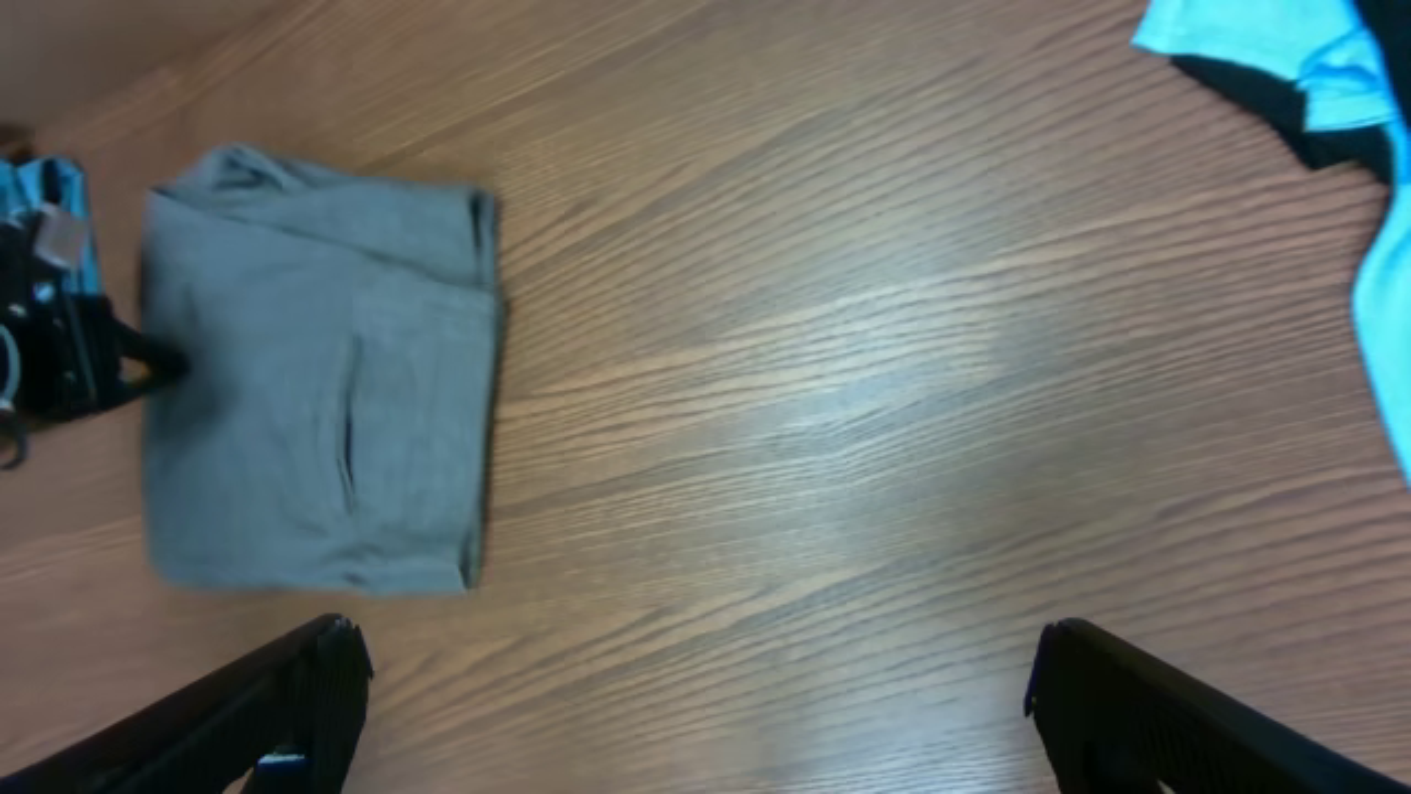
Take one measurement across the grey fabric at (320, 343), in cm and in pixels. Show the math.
True size ≈ 31.3 cm
Edge pixels: (311, 587), (327, 171)
Size in pixels = √((327 − 311)² + (587 − 171)²) = 416 px
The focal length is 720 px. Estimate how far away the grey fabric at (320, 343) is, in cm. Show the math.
Depth = focal length × true size ÷ size in pixels = 720 × 31.3 ÷ 416 = 54.2 cm
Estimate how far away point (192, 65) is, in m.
0.610
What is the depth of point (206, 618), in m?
0.575
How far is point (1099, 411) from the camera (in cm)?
40.2
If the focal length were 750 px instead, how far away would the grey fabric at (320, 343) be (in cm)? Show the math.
Depth = focal length × true size ÷ size in pixels = 750 × 31.3 ÷ 416 = 56.4 cm
